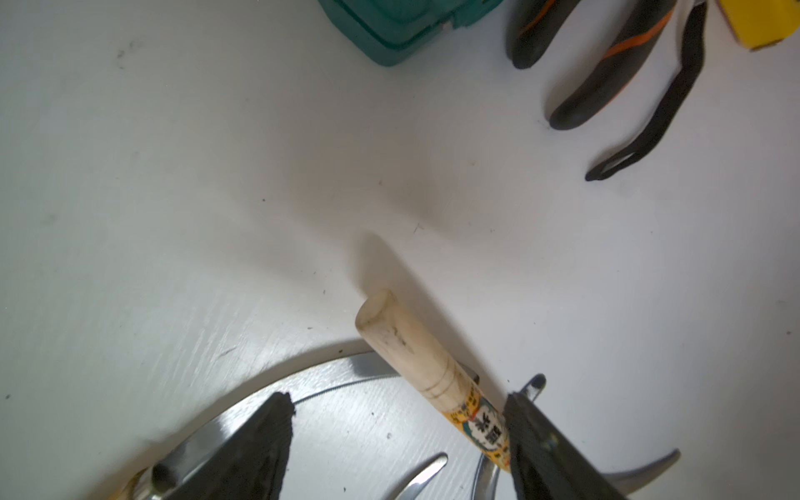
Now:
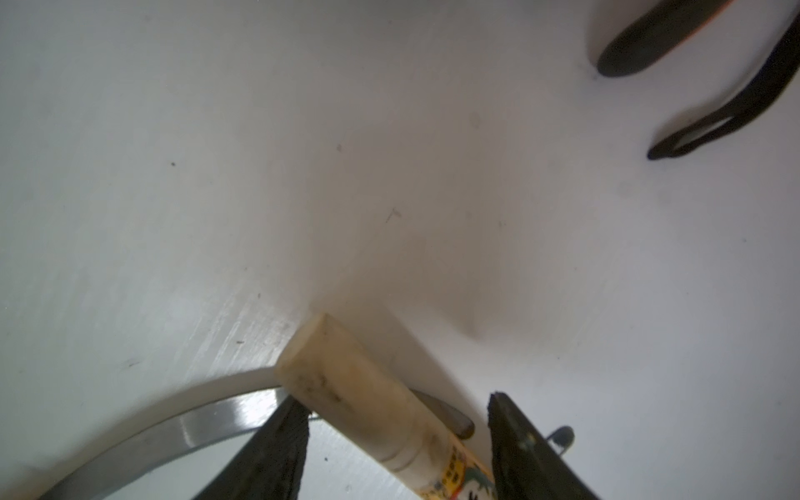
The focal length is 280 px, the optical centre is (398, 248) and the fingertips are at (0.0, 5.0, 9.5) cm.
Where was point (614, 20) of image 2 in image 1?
[560, 93]
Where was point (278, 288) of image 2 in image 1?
[337, 285]
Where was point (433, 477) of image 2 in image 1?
[460, 400]
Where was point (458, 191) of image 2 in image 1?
[461, 209]
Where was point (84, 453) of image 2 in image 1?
[190, 426]
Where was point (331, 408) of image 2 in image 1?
[399, 350]
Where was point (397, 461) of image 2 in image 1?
[437, 388]
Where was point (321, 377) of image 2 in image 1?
[394, 328]
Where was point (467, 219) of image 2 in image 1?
[468, 228]
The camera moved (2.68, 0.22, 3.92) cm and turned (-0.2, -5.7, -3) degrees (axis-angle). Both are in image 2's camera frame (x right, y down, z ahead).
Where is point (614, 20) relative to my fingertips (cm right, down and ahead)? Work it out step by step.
Match in image 1: (560, 93)
Lens distortion: small
Without the rotation = (560, 93) rotated by (0.2, 5.7, 3) degrees = (609, 91)
Disparity in y = 91 - 20 = 71 px
Pixels from centre = 91 - 248 = -157 px
Depth = (focal length × move down - pixels from centre × move ahead) / disparity = (280 × 0.22 - (-157) × 3.92) / 71 = (61.6 - (-615.44)) / 71 = 677.04 / 71 = 9.5 cm
Right of the camera ≈ 7.4 cm
Down from the camera ≈ -7.3 cm
Offset = (right, down, depth) - fingertips = (7.4, -7.3, 9.5) - (0.0, 5.0, 9.5) = (7.4, -12.3, 0.0) cm
Between the fingers? no
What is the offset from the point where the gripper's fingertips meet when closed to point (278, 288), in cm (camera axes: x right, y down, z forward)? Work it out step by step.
Match in image 1: (337, 285)
Lens distortion: small
Without the rotation = (337, 285) rotated by (0.2, 5.7, 3) degrees = (364, 281)
Disparity in x = 364 - 278 = 86 px
Pixels from centre = 364 - 398 = -34 px
Depth = (focal length × move right - pixels from centre × move ahead) / disparity = (280 × 2.68 - (-34) × 3.92) / 86 = (750.4 - (-133.28)) / 86 = 883.68 / 86 = 10.3 cm
Right of the camera = (x - centre x) × depth / focal length = (278 - 398) × 10.3 / 280 = -4.4 cm
Down from the camera = (y - centre y) × depth / focal length = (288 - 248) × 10.3 / 280 = 1.5 cm
Offset = (right, down, depth) - fingertips = (-4.4, 1.5, 10.3) - (0.0, 5.0, 9.5) = (-4.4, -3.5, 0.8) cm
Between the fingers? no
